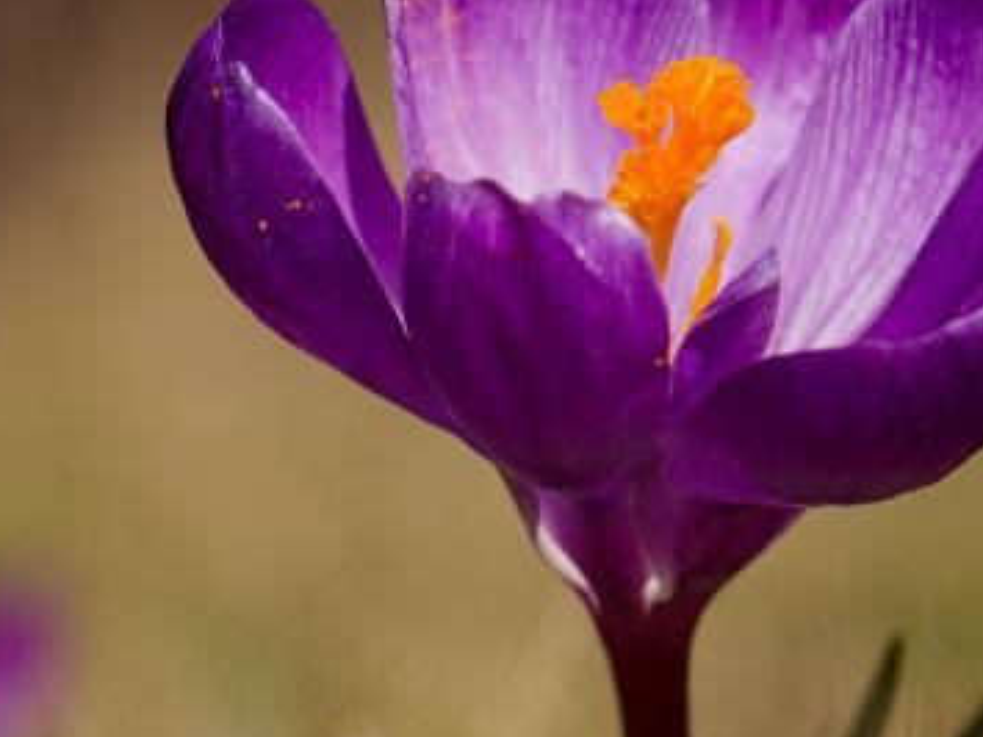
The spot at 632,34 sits 29.6 cm from the camera.
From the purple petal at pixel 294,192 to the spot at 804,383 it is 3.6 cm.
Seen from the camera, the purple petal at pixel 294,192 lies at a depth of 26.6 cm.
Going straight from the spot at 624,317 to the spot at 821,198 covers 2.9 cm.
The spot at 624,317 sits 26.0 cm from the camera.
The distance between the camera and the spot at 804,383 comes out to 25.8 cm.
